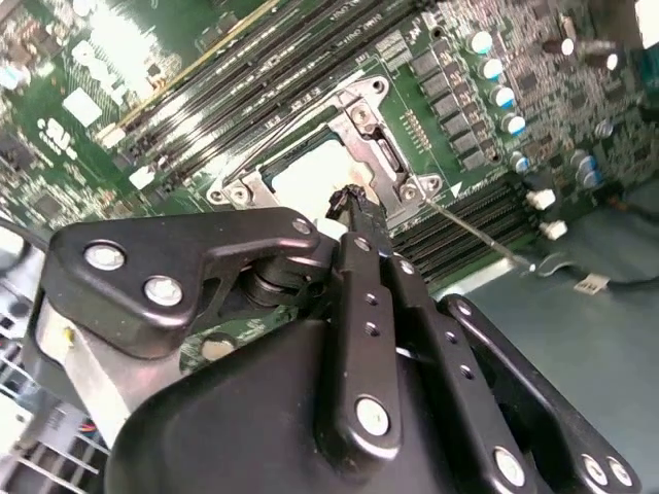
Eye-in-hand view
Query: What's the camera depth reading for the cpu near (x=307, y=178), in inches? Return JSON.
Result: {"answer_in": 7.7}
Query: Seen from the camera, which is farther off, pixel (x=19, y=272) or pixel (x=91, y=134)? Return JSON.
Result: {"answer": "pixel (x=19, y=272)"}
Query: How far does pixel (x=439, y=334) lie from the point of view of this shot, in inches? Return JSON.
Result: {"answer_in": 3.7}
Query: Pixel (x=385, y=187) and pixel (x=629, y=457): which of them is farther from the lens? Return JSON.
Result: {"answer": "pixel (x=385, y=187)"}
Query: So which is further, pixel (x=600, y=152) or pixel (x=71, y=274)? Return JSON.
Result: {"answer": "pixel (x=600, y=152)"}
